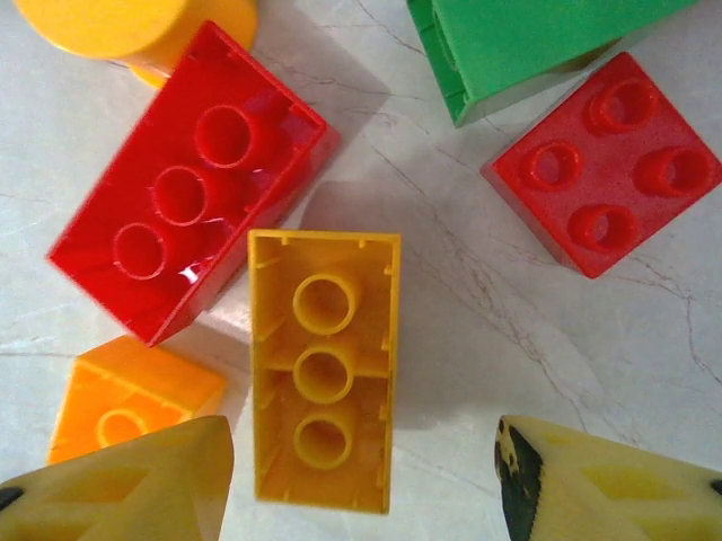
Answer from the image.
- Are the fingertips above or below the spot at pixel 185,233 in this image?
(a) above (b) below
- (b) below
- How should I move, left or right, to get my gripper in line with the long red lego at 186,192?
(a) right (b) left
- (b) left
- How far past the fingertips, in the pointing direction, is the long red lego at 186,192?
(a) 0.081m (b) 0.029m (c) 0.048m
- (b) 0.029m
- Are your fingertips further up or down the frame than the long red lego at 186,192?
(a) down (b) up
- (a) down
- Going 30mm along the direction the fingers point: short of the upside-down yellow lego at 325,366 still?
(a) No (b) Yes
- (a) No
